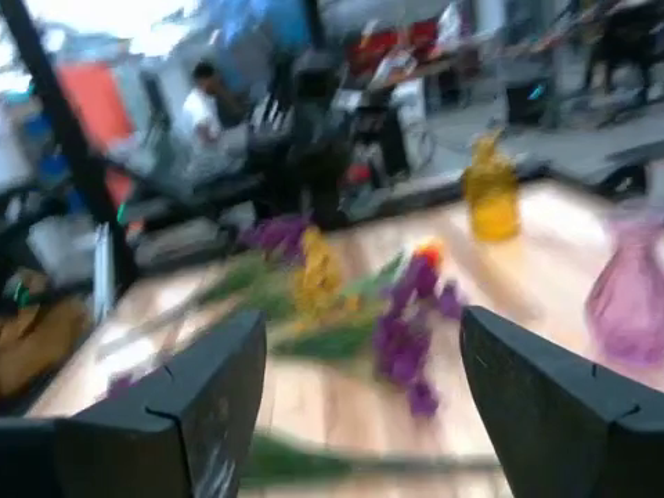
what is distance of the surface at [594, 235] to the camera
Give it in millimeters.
About 521 millimeters.
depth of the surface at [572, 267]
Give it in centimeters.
About 46.8 centimeters.
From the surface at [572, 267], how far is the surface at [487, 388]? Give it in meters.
About 0.435 meters.
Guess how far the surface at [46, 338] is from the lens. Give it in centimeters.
About 117.8 centimeters.
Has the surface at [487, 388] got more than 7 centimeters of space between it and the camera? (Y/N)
Y.
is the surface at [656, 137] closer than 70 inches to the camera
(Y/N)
N.
